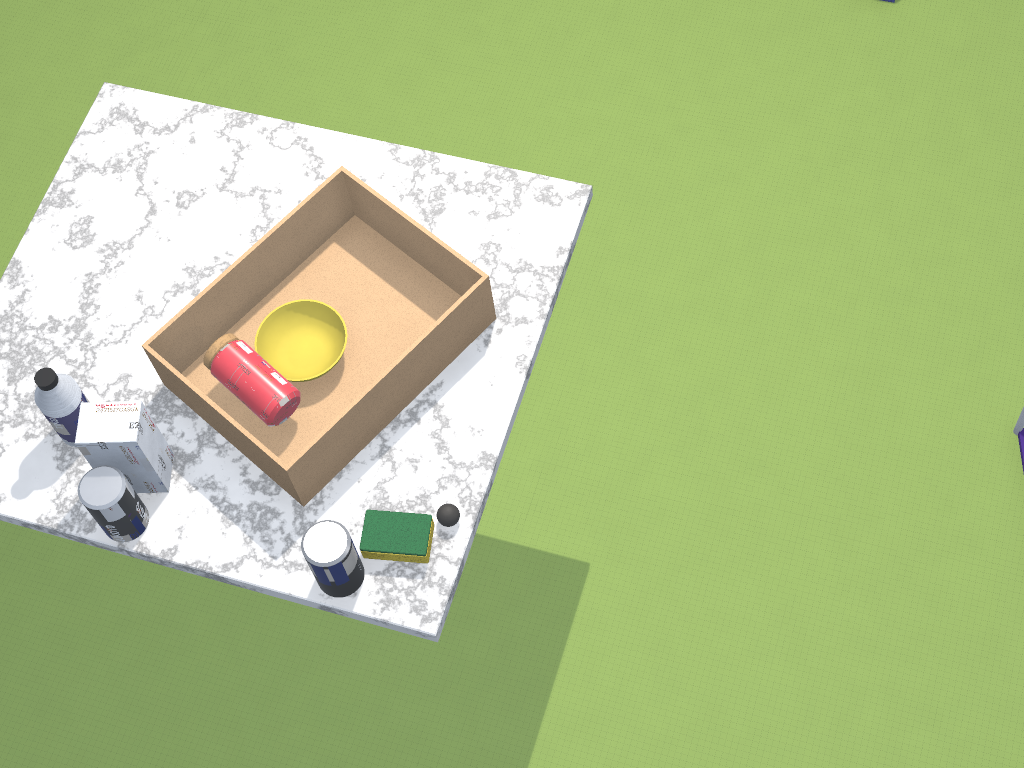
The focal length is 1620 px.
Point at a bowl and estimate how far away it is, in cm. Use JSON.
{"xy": [302, 339], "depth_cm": 239.8}
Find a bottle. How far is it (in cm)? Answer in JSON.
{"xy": [59, 402], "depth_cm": 224.9}
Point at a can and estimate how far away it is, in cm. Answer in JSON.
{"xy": [113, 503], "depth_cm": 217.1}
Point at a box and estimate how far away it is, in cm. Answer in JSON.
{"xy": [125, 443], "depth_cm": 216.4}
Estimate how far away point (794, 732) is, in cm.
291.1
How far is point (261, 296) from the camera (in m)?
2.44
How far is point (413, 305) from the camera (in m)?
2.42
